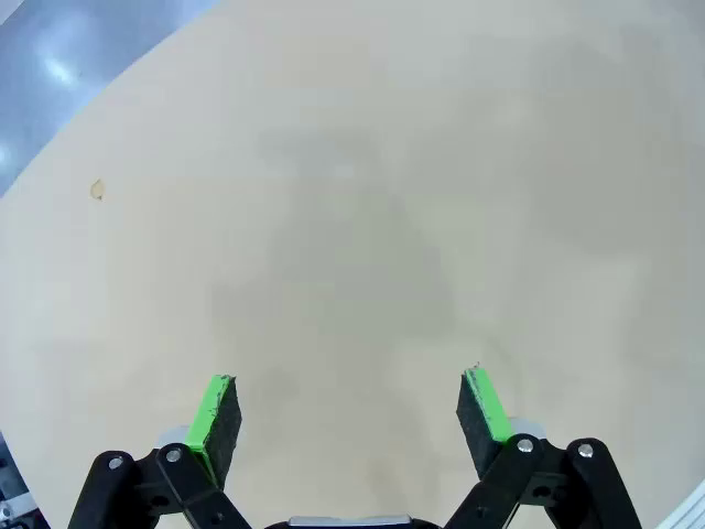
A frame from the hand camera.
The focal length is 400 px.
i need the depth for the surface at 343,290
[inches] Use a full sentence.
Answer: Seen from the camera, the surface at 343,290 lies at a depth of 10.1 inches.
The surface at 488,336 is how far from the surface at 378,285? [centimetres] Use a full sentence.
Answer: The distance separating the surface at 378,285 and the surface at 488,336 is roughly 7.9 centimetres.
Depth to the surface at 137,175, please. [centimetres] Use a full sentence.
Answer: The camera sees the surface at 137,175 at a depth of 28.4 centimetres.
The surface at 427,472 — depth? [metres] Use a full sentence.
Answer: Looking through the camera, the surface at 427,472 is about 0.238 metres away.
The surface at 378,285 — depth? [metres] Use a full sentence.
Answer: The distance between the lens and the surface at 378,285 is 0.255 metres.
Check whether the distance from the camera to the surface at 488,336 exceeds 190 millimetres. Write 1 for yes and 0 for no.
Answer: 1
